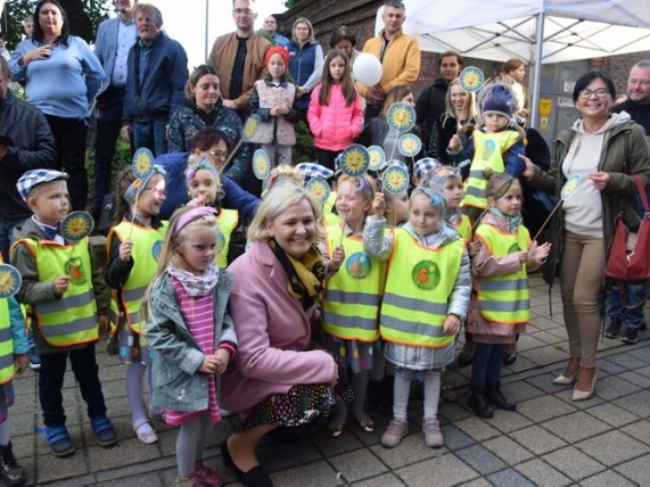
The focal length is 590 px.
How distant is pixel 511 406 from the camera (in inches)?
144

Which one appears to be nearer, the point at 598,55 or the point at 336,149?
the point at 336,149

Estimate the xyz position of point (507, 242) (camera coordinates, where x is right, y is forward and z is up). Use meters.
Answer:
(1.08, 3.51, 0.00)

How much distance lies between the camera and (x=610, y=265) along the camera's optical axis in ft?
12.1

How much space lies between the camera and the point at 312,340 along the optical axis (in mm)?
3406

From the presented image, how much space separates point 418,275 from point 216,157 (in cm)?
156

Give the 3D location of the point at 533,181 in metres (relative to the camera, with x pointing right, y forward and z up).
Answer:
(1.41, 4.00, 0.42)

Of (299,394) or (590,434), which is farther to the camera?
(590,434)

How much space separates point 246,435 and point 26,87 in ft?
12.6

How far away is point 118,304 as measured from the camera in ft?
10.5

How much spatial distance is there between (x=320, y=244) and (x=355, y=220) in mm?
242

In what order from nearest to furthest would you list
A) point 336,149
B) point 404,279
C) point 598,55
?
point 404,279 < point 336,149 < point 598,55

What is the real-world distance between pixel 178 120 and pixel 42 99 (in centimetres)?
139

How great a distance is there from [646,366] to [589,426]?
1.23m

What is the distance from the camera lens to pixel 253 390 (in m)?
2.82

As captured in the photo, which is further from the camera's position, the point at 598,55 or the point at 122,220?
the point at 598,55

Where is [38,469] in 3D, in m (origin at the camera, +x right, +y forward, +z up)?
(-1.44, 2.93, -1.13)

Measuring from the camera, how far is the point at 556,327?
5.18 meters

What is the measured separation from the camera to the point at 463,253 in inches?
128

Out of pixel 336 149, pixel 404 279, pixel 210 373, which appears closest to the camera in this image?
pixel 210 373

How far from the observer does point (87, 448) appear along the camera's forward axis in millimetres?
3117

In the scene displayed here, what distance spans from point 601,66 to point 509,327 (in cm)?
1124

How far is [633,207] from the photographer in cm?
376
